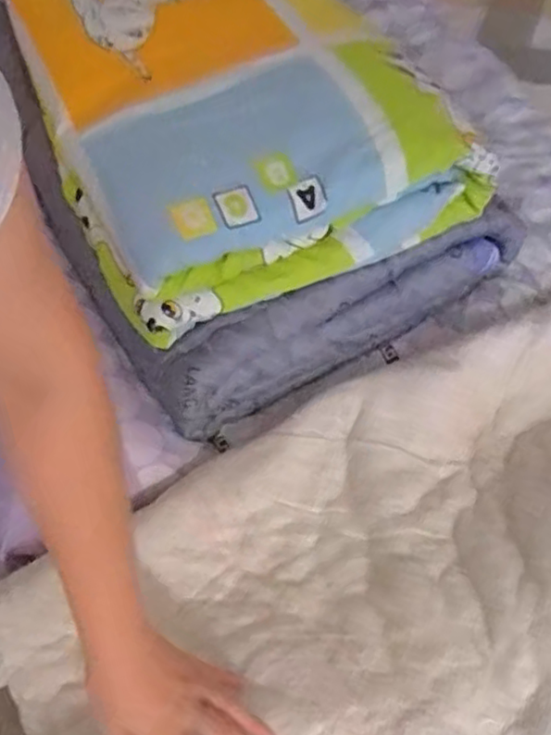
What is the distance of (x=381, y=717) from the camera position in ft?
1.796

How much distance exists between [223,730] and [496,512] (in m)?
0.350

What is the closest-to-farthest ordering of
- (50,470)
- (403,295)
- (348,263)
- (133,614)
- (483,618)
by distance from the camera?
1. (50,470)
2. (133,614)
3. (483,618)
4. (348,263)
5. (403,295)

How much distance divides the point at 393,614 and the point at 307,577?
3.61 inches

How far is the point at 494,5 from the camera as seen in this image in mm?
1320

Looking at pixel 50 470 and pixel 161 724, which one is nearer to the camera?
pixel 50 470

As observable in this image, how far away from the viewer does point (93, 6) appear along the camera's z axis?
781 mm

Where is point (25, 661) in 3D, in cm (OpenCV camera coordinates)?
(-23.9, 28.1, 61.3)

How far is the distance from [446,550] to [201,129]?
49.3 centimetres

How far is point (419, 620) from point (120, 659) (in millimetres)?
281

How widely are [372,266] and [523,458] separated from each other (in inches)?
10.58

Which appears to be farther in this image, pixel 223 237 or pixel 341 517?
pixel 341 517

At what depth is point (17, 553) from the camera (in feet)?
2.326

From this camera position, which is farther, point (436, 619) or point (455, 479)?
point (455, 479)

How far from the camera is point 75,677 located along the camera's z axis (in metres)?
0.603

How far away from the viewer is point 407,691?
0.562 meters

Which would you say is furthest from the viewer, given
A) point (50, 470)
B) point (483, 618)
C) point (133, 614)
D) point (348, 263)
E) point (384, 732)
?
point (348, 263)

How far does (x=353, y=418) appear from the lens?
2.455 feet

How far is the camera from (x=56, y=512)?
0.428 m

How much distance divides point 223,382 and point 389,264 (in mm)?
222

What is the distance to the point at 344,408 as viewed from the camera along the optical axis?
0.754 m

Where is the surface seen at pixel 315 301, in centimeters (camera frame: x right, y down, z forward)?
(4.2, -7.0, 71.3)

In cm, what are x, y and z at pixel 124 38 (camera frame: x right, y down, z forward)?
(-17.2, -37.3, 75.9)
